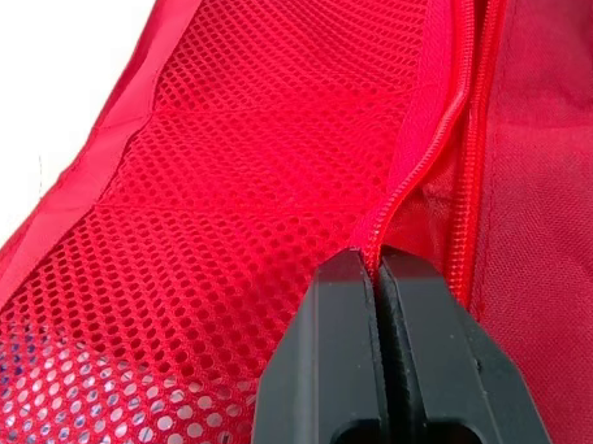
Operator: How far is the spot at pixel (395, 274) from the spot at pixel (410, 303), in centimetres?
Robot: 0.8
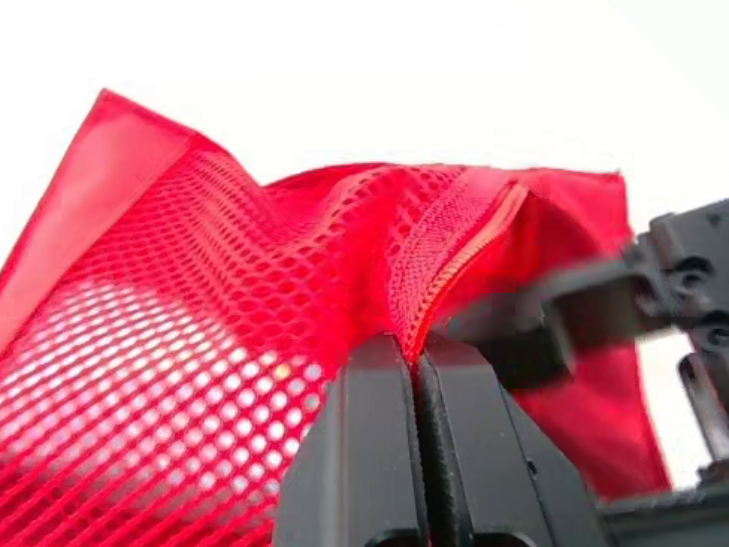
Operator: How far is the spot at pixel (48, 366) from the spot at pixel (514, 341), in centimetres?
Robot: 10.2
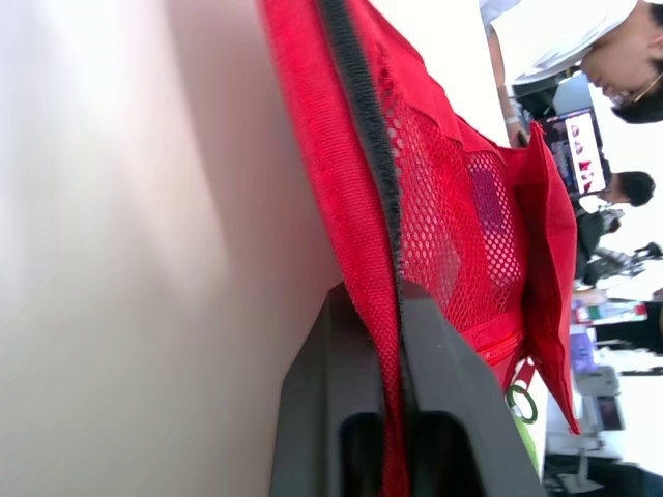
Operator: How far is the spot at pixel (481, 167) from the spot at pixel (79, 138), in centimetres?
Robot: 16.2
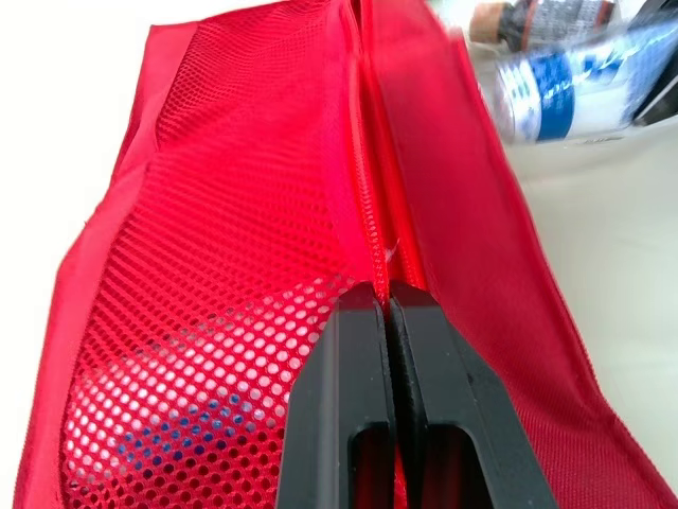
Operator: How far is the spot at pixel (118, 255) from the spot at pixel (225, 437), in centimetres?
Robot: 8.3
